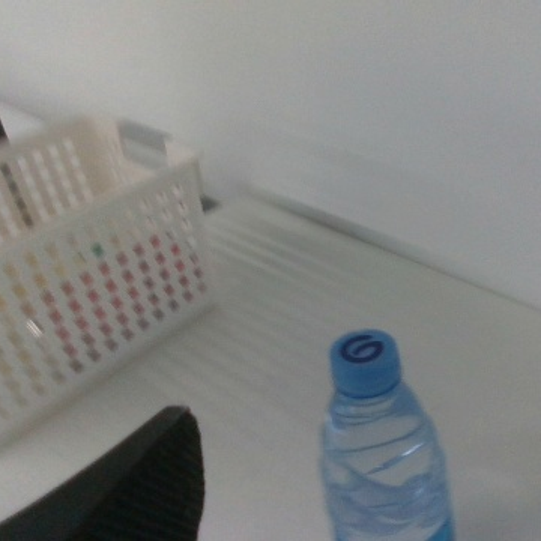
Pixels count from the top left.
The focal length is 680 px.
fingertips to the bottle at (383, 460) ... 187mm
